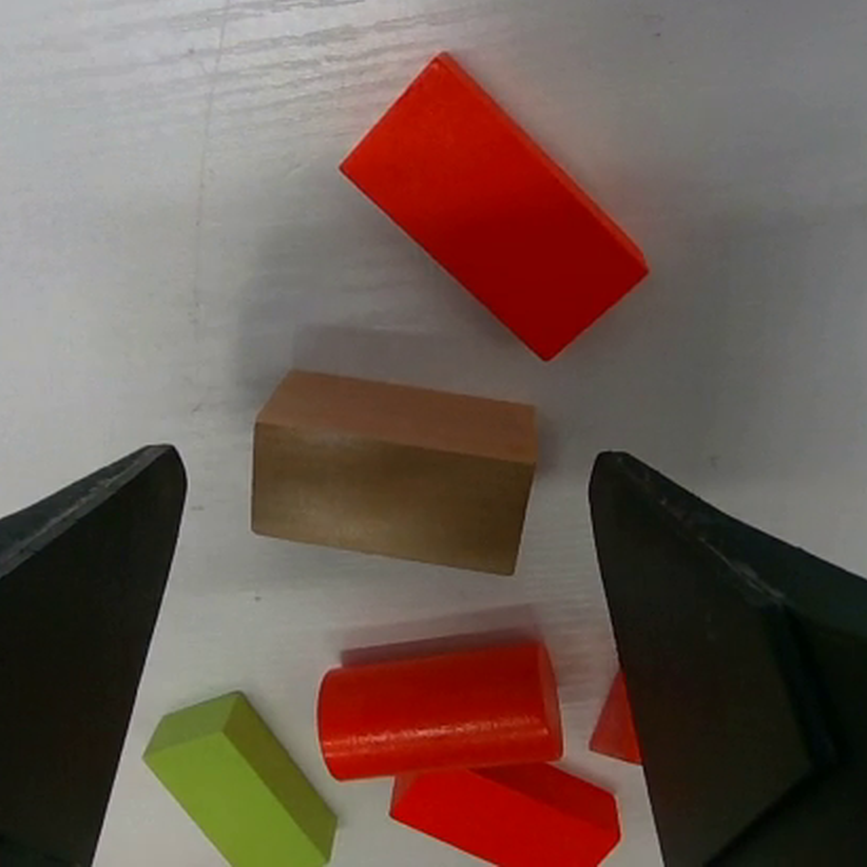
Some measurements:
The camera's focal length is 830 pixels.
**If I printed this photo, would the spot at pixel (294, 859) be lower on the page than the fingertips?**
Yes.

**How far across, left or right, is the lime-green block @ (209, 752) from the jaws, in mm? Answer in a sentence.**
The lateral shift required before the jaws line up with the lime-green block @ (209, 752) is 44 mm left.

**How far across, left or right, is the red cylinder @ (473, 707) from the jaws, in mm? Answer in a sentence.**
The lateral shift required before the jaws line up with the red cylinder @ (473, 707) is 18 mm right.

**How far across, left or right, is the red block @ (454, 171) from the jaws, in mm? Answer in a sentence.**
The lateral shift required before the jaws line up with the red block @ (454, 171) is 12 mm right.

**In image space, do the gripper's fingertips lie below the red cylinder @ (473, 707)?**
No.

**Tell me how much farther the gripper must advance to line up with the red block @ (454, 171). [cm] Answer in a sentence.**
The approach depth from the fingertips to the red block @ (454, 171) is about 2.9 cm.

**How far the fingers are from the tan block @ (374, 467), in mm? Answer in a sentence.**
The distance from the fingertips to the tan block @ (374, 467) is 5 mm.

